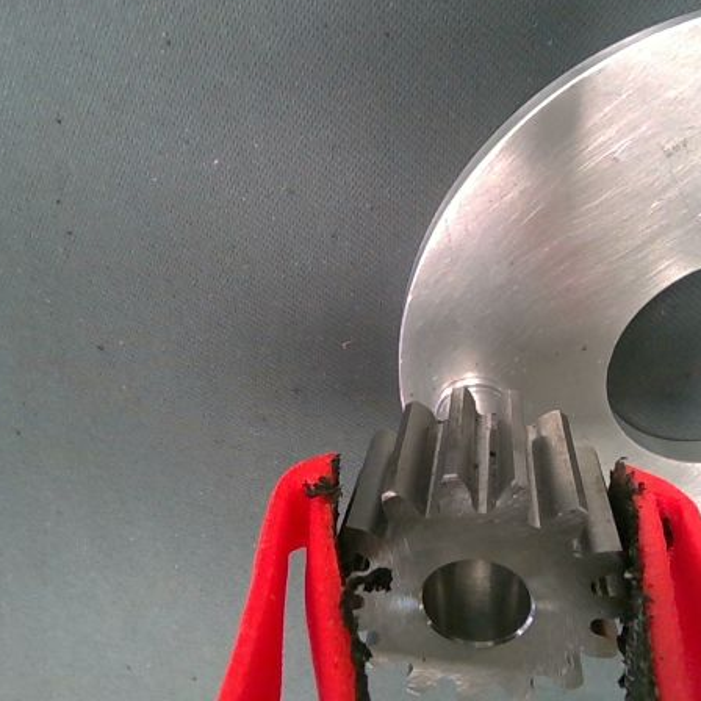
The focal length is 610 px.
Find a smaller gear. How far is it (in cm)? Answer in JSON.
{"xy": [478, 578], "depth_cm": 8.6}
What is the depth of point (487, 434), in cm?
9.1
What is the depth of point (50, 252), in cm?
12.4
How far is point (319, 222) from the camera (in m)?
0.120
